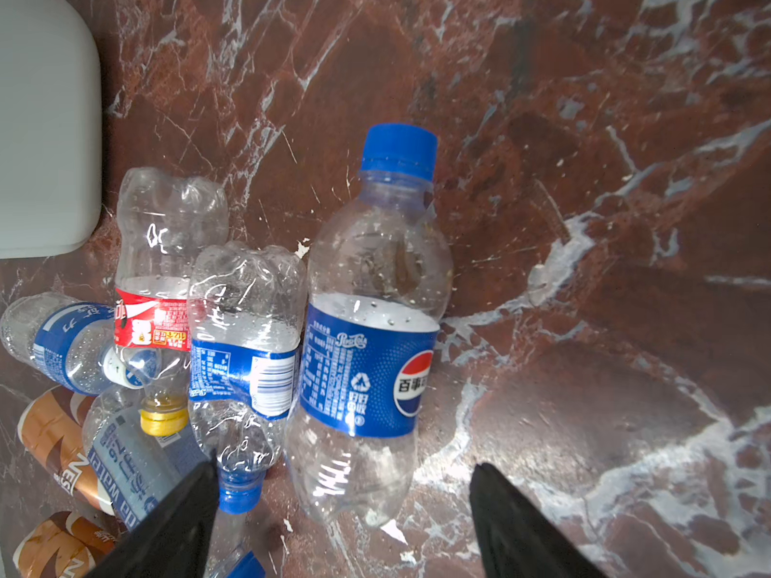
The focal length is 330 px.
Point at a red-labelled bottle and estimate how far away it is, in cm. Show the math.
Location: (160, 299)
Edge pixels: (142, 428), (178, 178)
Apparent size = √((178 − 142)² + (428 − 178)²) = 253 px
Actual size ≈ 15.4 cm
Depth = focal length × actual size ÷ apparent size = 330 × 15.4 ÷ 253 = 20.1 cm
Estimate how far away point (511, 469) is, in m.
0.15
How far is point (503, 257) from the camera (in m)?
0.15
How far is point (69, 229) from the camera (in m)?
0.27
